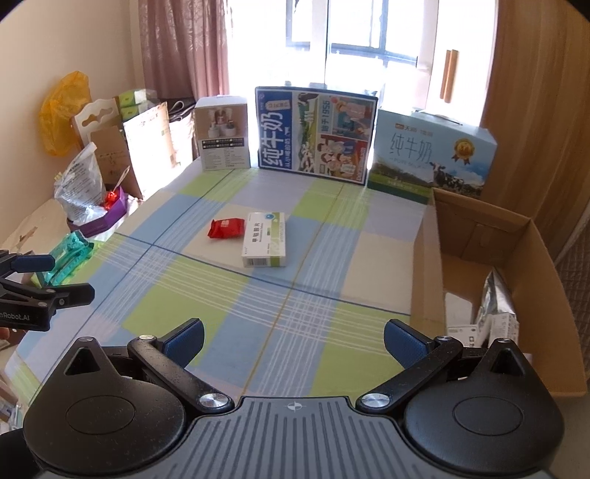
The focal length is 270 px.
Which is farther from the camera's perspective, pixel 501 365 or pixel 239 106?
pixel 239 106

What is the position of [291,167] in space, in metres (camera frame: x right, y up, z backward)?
(-0.008, 0.219, -0.670)

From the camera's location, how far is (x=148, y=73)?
55.71 inches

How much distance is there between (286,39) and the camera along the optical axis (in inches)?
56.79

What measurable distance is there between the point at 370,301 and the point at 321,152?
38.0 cm

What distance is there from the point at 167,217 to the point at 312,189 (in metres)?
0.33

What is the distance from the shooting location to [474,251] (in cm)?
44.1

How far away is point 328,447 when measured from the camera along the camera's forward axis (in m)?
0.04

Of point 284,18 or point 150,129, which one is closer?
point 150,129

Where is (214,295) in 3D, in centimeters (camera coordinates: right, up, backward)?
(-12.3, -6.2, -41.0)

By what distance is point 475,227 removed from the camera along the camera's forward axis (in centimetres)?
41.0

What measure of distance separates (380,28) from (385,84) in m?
0.42

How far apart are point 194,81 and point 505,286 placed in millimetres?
1764

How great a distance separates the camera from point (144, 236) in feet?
1.66

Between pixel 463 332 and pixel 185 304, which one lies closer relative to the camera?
pixel 463 332

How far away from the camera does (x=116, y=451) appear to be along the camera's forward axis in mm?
34

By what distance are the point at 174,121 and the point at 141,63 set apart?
77.8 centimetres

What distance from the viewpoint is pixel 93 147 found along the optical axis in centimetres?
89.4

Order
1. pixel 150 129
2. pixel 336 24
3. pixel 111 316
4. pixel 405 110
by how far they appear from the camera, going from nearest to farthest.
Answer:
pixel 111 316 < pixel 405 110 < pixel 150 129 < pixel 336 24

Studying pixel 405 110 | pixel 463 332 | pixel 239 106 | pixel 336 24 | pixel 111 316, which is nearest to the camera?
pixel 463 332

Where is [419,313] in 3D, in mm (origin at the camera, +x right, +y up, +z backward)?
(161, -75, -325)

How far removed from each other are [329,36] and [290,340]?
5.468 feet

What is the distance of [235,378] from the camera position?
31.4cm
